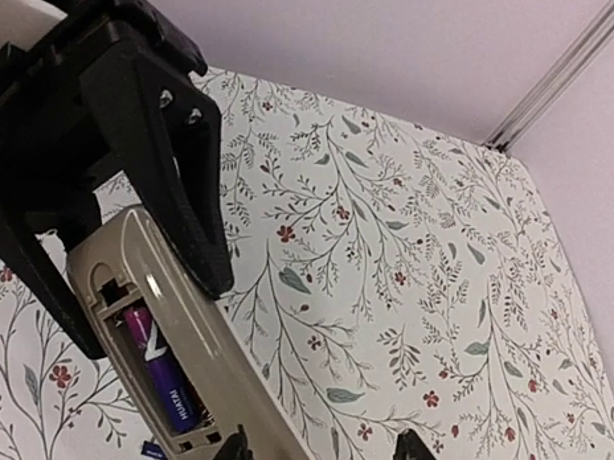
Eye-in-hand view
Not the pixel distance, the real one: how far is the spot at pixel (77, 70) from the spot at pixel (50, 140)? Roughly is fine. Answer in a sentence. In the real scene, the spot at pixel (77, 70) and the spot at pixel (50, 140) are separated by 34 mm, point to point.
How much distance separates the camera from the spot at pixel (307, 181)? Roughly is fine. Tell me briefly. The spot at pixel (307, 181) sits 477 mm from the camera.
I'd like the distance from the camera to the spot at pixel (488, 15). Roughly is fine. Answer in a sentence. The spot at pixel (488, 15) appears at a camera distance of 551 mm.
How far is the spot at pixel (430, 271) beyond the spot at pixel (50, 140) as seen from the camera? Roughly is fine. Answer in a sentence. Along the depth axis, the spot at pixel (430, 271) lies beyond the spot at pixel (50, 140) by 334 mm.
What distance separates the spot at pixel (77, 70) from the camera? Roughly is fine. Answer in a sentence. The estimated depth of the spot at pixel (77, 70) from the camera is 120 mm.
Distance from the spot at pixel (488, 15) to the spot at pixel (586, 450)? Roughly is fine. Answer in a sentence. The straight-line distance between the spot at pixel (586, 450) and the spot at pixel (488, 15) is 585 mm.
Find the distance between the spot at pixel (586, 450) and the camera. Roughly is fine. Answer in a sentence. Looking through the camera, the spot at pixel (586, 450) is about 418 mm away.
